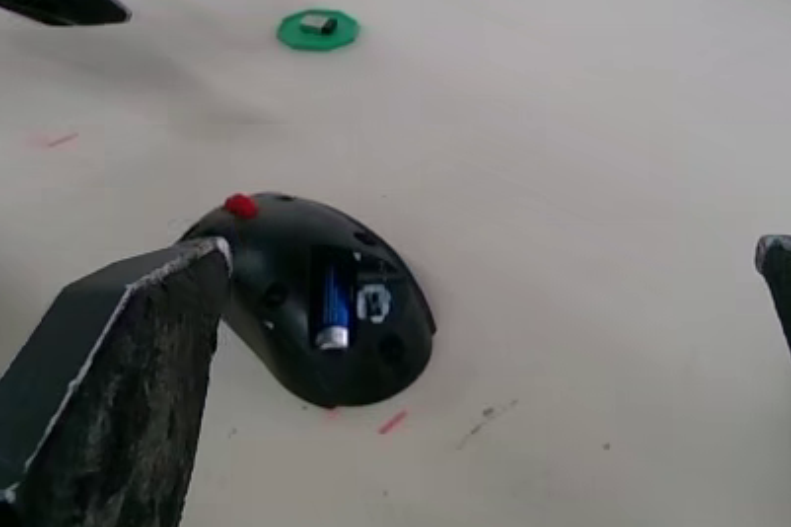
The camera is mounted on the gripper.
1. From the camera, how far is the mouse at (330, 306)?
The z-distance from the camera to the mouse at (330, 306) is 25.7 cm.
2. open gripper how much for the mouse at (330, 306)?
The estimated width of the mouse at (330, 306) is 6.1 cm.
